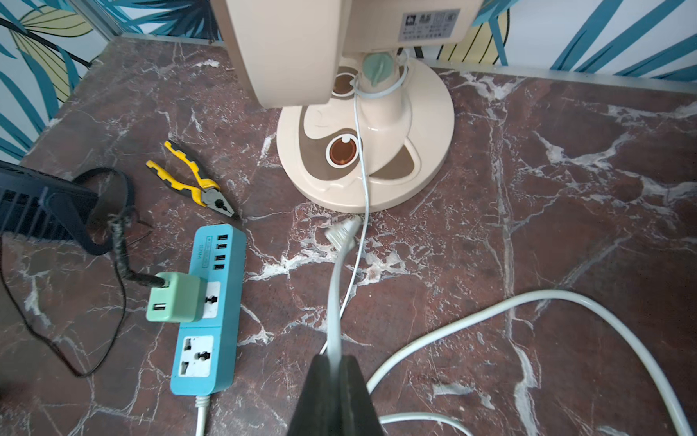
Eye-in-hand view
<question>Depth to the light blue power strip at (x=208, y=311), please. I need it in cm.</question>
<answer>Close to 26.3 centimetres.</answer>
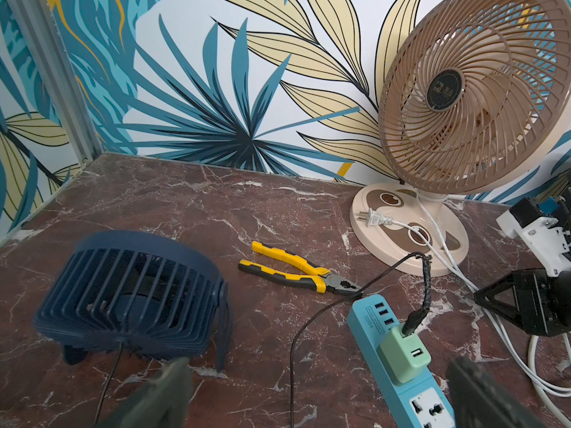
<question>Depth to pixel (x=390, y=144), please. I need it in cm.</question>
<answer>Close to 39.7 centimetres.</answer>
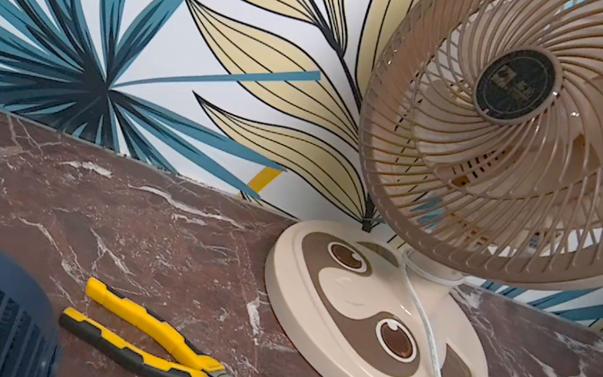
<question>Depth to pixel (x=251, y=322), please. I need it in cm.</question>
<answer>Close to 46.4 centimetres.</answer>
